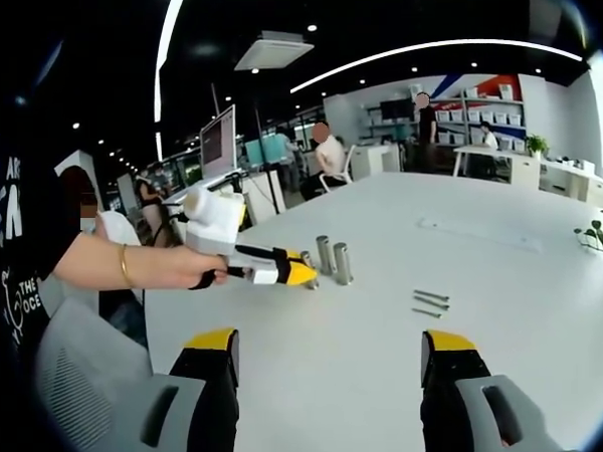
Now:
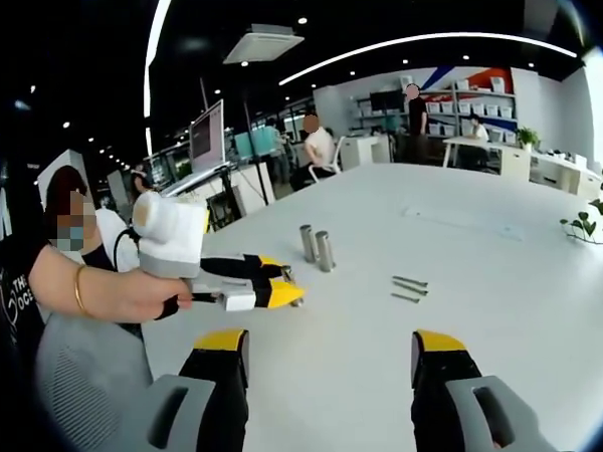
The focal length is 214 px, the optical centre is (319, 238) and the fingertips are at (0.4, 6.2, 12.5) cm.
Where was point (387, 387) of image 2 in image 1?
[396, 397]
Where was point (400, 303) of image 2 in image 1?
[421, 318]
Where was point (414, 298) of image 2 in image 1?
[436, 313]
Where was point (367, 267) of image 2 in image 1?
[385, 280]
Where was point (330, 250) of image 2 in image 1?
[348, 263]
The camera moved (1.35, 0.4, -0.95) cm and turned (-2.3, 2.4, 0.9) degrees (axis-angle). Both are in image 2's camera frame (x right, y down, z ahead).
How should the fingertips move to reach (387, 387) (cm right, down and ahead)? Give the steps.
Match in image 1: (396, 397)
Lens distortion: too large to triangulate
Depth by eye ≈ 15.9 cm
Right of the camera ≈ 6.4 cm
Down from the camera ≈ 14.1 cm
Offset = (right, down, depth) - fingertips = (6.4, 14.1, 15.9) - (0.4, 6.2, 12.5) = (6.0, 7.9, 3.4) cm
Between the fingers? no
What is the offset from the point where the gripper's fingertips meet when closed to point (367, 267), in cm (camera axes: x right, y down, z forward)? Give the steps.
Match in image 1: (385, 280)
Lens distortion: small
Corrected for the turn = (385, 280) rotated by (2.3, -2.4, -0.9) degrees = (375, 270)
Disparity in x = 375 - 367 = 8 px, too small to triangulate
Depth by eye ≈ 33.1 cm
Right of the camera = (x - centre x) * depth / focal length = (367 - 319) * 33.1 / 214 = 7.4 cm
Down from the camera = (y - centre y) * depth / focal length = (267 - 238) * 33.1 / 214 = 4.5 cm
Offset = (right, down, depth) - fingertips = (7.4, 4.5, 33.1) - (0.4, 6.2, 12.5) = (7.0, -1.7, 20.6) cm
Between the fingers? no
